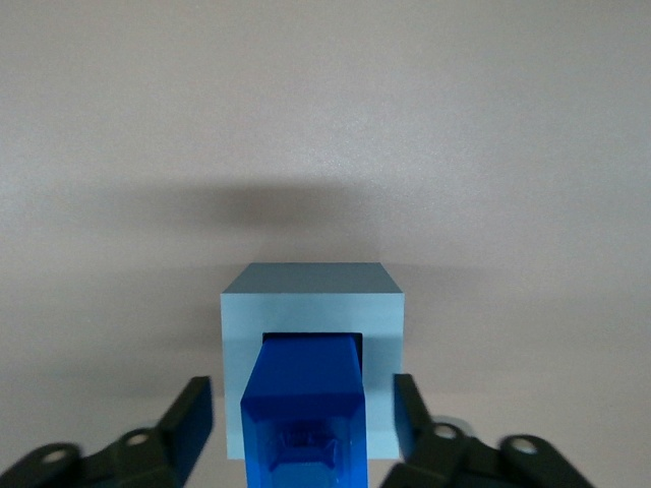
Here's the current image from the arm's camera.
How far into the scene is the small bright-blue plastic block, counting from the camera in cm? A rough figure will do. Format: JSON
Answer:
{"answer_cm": 14}
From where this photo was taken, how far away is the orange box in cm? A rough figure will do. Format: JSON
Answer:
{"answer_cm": null}
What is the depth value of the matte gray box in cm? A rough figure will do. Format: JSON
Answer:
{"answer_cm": 19}
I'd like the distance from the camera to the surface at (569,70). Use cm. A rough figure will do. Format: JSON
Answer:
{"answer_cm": 26}
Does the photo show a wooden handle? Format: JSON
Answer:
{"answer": false}
